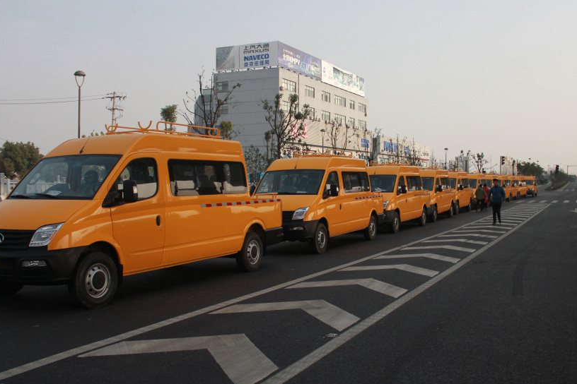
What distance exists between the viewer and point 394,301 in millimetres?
7108

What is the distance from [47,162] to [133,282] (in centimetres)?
249

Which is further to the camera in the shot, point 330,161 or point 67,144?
point 330,161

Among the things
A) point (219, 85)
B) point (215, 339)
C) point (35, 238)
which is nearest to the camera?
point (215, 339)

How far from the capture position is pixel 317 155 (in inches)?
542

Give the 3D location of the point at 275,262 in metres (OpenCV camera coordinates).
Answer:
(-0.28, 1.51, 11.14)

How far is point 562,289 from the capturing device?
7.84 metres

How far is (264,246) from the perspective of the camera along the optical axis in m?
10.5

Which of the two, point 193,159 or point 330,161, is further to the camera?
point 330,161

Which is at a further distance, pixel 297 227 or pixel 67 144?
pixel 297 227

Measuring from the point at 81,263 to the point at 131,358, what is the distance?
2243mm

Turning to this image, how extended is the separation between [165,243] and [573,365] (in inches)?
219

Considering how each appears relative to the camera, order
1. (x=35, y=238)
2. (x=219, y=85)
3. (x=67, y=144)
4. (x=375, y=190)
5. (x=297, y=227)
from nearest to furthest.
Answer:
(x=35, y=238) → (x=67, y=144) → (x=297, y=227) → (x=375, y=190) → (x=219, y=85)

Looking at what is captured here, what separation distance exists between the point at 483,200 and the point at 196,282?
77.9ft

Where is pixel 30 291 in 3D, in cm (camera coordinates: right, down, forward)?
(-390, 151, 803)

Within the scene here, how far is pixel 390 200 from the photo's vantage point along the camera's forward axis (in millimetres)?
17266

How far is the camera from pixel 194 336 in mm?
5603

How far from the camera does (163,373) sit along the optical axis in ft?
14.8

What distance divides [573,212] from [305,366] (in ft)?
84.6

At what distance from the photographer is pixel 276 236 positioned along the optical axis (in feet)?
35.0

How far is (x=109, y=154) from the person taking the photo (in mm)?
7661

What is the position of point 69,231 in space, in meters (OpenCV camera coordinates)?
(-2.70, 0.49, 6.57)

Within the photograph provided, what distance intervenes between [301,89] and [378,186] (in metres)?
53.7
